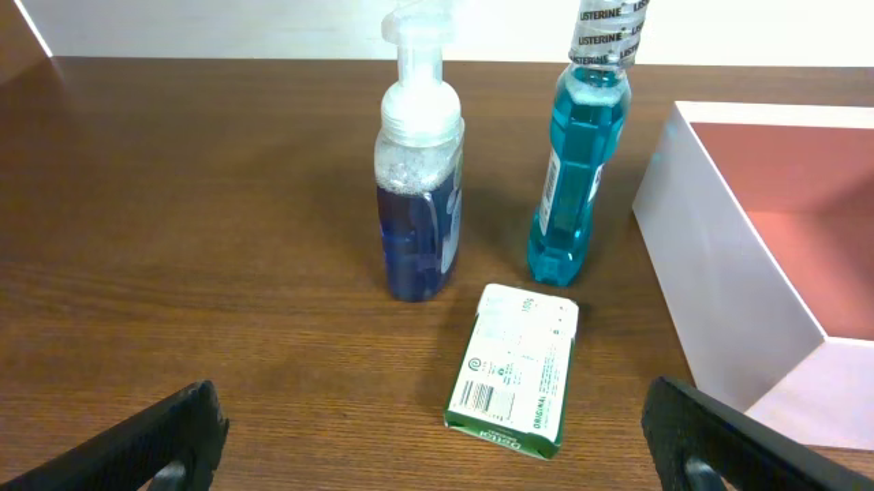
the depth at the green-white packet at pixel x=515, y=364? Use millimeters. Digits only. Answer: 235
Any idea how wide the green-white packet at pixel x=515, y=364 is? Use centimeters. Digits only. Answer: 5.3
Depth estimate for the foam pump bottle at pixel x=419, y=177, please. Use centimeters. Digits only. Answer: 22.9
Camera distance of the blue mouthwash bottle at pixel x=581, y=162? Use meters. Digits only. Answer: 0.238
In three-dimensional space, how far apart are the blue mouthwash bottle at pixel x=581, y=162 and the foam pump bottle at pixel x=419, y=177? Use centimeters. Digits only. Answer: 8.7
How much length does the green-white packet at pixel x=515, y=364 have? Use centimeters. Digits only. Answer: 8.8
